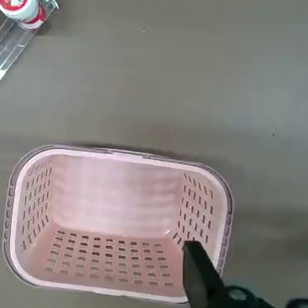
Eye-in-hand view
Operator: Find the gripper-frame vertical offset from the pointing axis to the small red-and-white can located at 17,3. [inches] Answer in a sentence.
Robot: Go 8.1 in up.
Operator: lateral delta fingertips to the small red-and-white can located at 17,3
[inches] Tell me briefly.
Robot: Approximately 4.8 in to the left.
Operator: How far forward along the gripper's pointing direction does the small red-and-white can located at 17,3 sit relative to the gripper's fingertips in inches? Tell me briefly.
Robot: Roughly 12.9 in ahead of the tips.
